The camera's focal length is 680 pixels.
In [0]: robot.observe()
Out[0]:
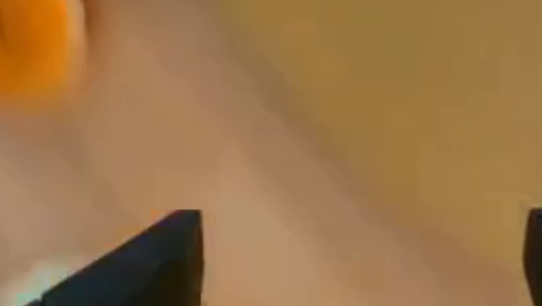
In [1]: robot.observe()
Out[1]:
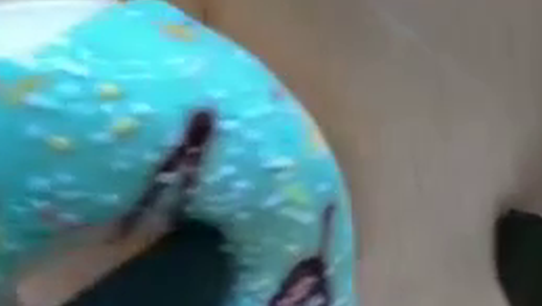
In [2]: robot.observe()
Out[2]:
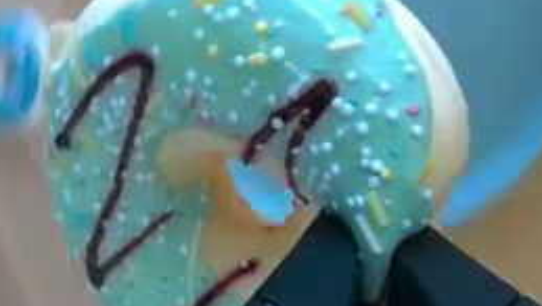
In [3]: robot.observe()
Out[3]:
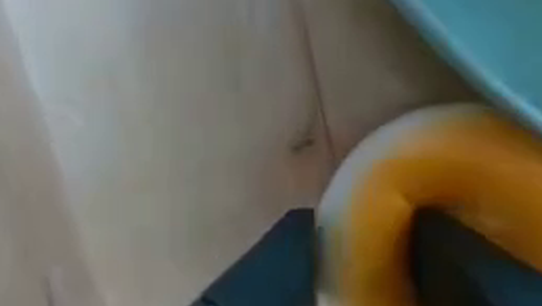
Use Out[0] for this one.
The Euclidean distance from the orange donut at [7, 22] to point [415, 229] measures twelve centimetres.
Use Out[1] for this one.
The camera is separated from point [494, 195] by ten centimetres.
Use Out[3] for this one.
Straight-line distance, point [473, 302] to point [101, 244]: six centimetres.
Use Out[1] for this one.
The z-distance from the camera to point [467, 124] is ten centimetres.
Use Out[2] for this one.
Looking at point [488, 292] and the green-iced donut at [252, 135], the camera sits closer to point [488, 292].
